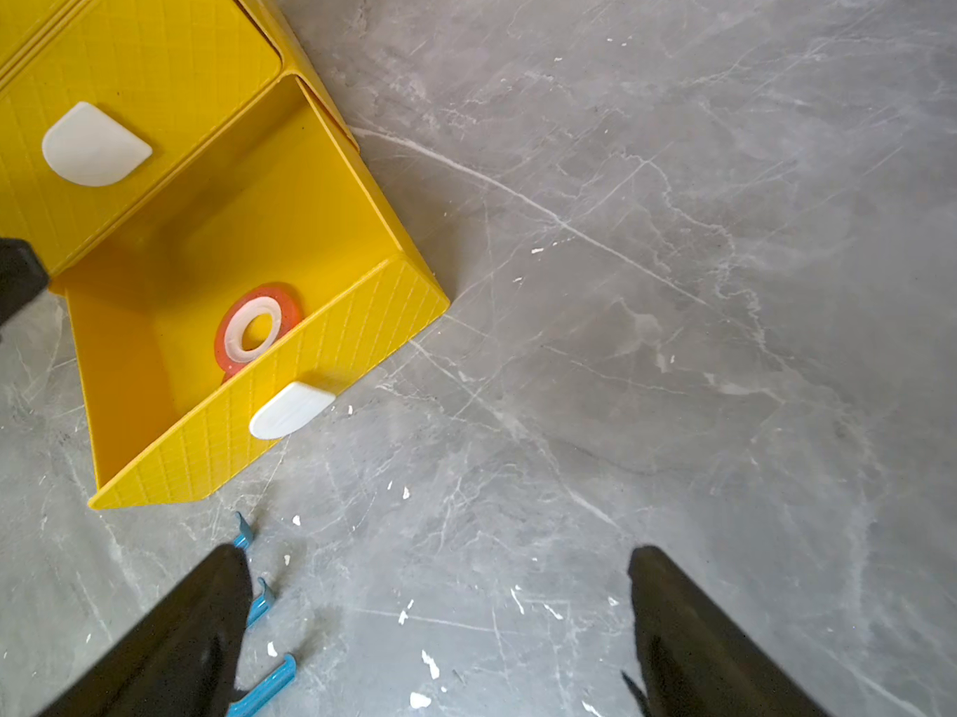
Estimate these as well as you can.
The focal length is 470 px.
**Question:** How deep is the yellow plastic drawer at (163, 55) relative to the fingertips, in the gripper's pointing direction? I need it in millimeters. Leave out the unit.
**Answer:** 174

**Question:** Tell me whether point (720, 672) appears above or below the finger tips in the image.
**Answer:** below

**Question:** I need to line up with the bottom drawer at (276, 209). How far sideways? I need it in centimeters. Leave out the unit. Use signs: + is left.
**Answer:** 10.6

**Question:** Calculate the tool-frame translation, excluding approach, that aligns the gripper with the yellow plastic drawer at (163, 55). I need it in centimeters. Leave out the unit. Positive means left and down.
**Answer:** [12.2, -8.6]

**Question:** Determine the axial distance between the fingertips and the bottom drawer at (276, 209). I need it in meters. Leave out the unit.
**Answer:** 0.250

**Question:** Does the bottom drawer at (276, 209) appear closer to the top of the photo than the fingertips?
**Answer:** yes

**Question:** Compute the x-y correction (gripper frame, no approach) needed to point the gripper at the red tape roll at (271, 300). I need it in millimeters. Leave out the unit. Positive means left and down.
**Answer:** [97, 39]

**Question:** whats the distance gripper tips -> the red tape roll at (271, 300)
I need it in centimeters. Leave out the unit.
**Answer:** 21.9

